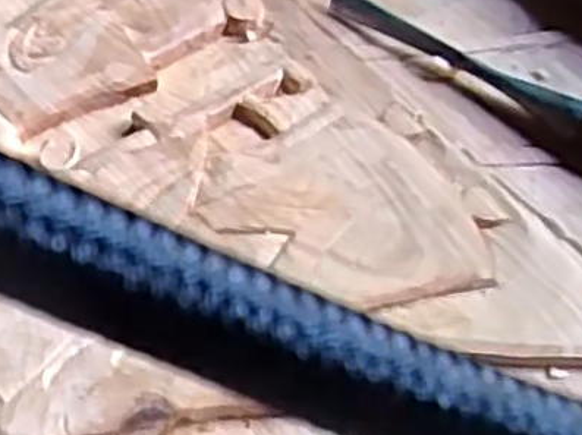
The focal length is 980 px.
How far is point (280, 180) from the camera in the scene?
0.930ft

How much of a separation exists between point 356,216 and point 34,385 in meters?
0.10

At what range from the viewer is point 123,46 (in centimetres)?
31.3

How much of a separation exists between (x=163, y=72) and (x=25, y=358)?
11.1 centimetres

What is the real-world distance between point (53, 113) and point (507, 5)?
6.03 inches

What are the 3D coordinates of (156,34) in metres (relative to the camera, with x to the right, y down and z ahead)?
(-0.044, -0.060, 0.317)

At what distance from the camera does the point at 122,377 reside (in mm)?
246

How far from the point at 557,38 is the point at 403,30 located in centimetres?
4.9

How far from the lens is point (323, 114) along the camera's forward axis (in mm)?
303

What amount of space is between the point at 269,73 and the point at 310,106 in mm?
17

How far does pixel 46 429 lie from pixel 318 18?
16.4 centimetres

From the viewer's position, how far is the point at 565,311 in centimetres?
26.7

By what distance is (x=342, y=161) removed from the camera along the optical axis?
292 mm

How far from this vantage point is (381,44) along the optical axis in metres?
0.32

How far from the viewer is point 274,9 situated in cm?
33.3

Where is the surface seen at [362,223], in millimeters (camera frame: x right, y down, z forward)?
(20, 2, 279)

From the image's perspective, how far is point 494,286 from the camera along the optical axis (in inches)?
10.74

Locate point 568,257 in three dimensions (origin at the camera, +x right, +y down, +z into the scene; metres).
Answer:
(0.075, 0.011, 0.279)
